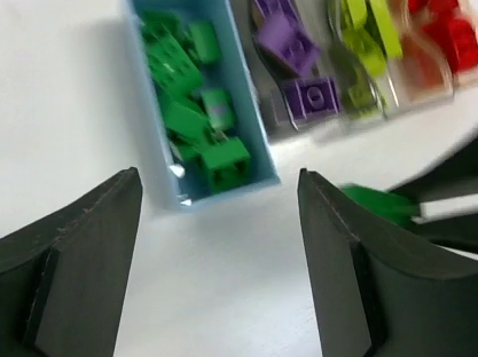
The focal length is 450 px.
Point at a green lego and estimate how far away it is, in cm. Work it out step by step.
Location: (214, 100)
Endpoints: (211, 88), (223, 129)
Apparent span = √((223 − 211)² + (129 − 88)²) = 43 px
Actual span ≈ 3.4 cm
Depth = focal length × actual span / apparent span = 450 × 3.4 / 43 = 35.6 cm
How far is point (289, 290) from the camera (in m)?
0.380
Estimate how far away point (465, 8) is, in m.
0.447
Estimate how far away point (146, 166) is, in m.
0.365
